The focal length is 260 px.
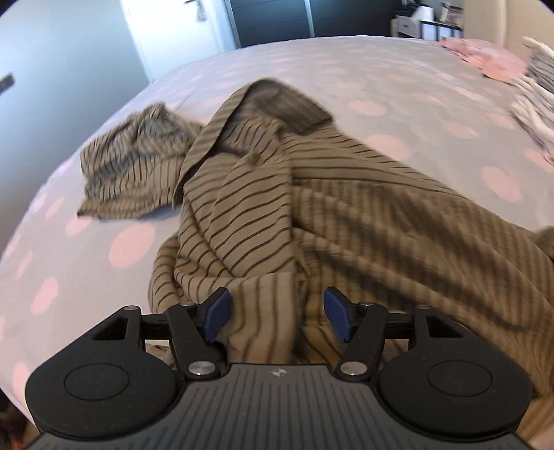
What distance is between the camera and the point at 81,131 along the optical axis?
1.354 metres

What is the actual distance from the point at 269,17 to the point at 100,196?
7.548ft

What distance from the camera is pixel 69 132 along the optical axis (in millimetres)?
1242

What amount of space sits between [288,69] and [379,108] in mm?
417

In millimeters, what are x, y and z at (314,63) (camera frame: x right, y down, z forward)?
(116, -548, 715)

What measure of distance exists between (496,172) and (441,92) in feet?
1.073

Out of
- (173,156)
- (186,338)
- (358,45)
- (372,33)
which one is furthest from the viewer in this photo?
(372,33)

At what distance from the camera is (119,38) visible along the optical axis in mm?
1520

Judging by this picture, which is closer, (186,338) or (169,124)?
(186,338)

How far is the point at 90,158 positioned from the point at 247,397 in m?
0.530

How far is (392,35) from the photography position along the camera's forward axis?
1.661 metres

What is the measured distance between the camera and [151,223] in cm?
31.5

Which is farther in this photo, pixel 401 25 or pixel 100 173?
pixel 401 25

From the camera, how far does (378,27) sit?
1664mm

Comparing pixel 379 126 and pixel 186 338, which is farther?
pixel 379 126

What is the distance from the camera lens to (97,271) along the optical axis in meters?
0.279

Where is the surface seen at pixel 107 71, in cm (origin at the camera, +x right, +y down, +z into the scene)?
(-143.4, -133.8, 149.1)

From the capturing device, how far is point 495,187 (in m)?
0.258

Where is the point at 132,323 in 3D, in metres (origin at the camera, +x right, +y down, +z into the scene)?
(-0.052, 0.033, 0.077)

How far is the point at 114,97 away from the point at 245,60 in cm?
152.1

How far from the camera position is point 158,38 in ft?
5.888

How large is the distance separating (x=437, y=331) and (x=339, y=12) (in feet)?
8.356

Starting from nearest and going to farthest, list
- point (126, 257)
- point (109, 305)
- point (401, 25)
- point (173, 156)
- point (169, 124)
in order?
point (109, 305) → point (126, 257) → point (173, 156) → point (169, 124) → point (401, 25)
